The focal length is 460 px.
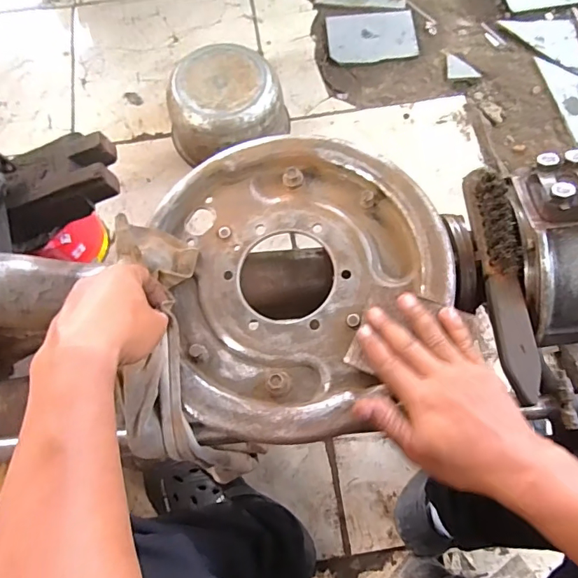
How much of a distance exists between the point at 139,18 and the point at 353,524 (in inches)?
43.85

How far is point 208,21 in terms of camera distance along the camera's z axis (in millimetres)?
1056

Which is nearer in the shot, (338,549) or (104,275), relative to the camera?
(104,275)

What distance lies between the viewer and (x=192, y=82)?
837mm

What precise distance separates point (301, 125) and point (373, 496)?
700 mm

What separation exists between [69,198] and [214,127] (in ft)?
0.911

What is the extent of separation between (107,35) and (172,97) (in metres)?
0.359

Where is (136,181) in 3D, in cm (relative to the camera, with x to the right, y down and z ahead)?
(-29.4, -20.8, 91.3)

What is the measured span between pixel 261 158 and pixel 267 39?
68.2cm

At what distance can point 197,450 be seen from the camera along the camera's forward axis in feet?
1.335

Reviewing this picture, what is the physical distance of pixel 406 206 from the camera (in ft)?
1.444

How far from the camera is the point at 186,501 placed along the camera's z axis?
649mm

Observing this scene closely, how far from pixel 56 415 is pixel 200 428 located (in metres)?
0.155

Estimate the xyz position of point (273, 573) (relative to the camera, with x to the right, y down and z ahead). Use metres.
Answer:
(-0.018, 0.335, 0.530)

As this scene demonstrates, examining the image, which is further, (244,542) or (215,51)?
(215,51)

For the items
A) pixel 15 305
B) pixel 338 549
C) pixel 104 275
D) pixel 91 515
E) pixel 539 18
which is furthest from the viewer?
pixel 539 18

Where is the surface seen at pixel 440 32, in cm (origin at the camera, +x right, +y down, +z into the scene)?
(33.2, -56.0, 102.3)

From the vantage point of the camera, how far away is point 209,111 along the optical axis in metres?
0.815

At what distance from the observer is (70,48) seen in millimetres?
1049

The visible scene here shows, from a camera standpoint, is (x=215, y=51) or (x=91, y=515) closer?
(x=91, y=515)

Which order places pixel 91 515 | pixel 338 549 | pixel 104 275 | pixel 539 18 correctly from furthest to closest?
pixel 539 18
pixel 338 549
pixel 104 275
pixel 91 515

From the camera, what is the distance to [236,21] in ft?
3.452

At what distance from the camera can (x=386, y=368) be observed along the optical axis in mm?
374
